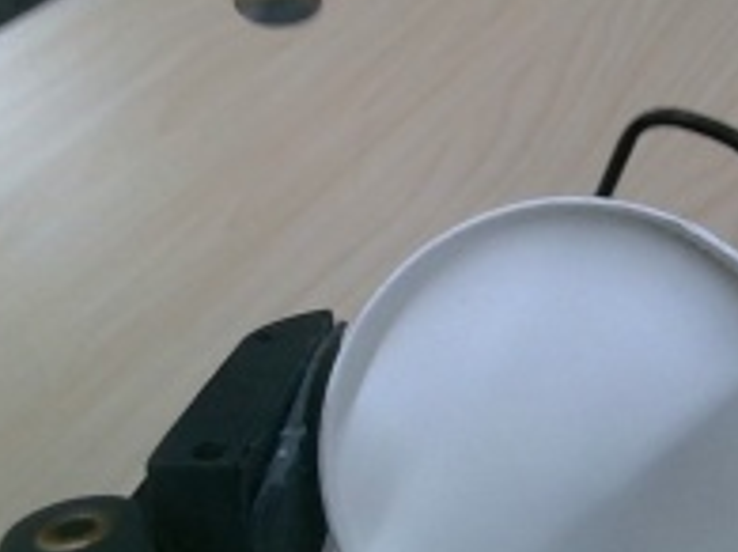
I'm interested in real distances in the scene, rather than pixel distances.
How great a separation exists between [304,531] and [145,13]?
0.433m

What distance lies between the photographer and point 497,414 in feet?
0.274

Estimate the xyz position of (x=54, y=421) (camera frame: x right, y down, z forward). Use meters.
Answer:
(-0.119, 0.057, 0.333)

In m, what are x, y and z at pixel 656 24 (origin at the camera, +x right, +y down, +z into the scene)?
(0.173, -0.152, 0.483)

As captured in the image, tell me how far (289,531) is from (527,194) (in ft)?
1.120

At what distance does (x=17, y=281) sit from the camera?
0.369 m

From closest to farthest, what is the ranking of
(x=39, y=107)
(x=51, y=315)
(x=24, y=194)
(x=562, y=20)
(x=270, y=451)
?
(x=270, y=451)
(x=51, y=315)
(x=24, y=194)
(x=39, y=107)
(x=562, y=20)

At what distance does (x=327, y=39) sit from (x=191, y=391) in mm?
220

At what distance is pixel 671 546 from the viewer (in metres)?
0.078

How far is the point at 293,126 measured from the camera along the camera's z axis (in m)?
0.425

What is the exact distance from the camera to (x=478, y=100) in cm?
44.0

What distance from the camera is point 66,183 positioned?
0.400m

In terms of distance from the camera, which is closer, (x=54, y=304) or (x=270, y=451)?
(x=270, y=451)

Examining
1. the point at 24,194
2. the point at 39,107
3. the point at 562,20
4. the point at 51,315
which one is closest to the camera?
the point at 51,315

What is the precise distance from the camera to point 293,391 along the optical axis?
8.5 cm

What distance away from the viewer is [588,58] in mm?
463

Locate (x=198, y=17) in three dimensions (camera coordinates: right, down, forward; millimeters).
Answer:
(-90, -140, 469)

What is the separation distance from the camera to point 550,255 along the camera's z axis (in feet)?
0.277

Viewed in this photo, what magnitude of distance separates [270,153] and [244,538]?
1.168 ft

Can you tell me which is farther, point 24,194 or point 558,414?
point 24,194

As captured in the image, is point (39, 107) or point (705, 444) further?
point (39, 107)

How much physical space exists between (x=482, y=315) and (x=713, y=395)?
0.083ft

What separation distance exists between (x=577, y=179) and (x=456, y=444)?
1.143 ft
